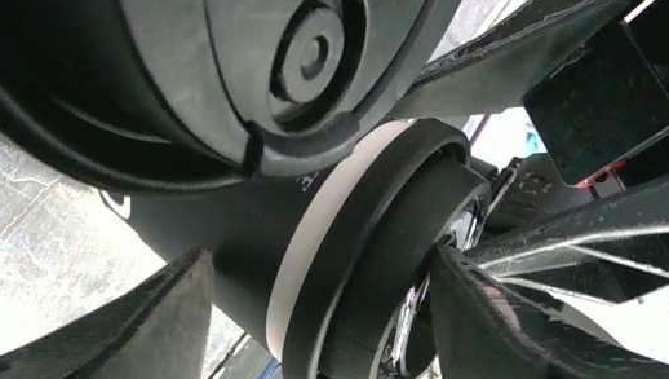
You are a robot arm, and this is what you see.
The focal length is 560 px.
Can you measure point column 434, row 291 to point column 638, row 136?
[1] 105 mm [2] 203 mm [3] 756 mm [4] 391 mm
1

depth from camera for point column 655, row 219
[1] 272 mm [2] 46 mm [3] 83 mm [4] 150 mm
4

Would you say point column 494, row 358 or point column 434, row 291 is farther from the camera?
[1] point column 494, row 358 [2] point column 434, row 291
2

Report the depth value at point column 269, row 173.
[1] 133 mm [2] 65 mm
2

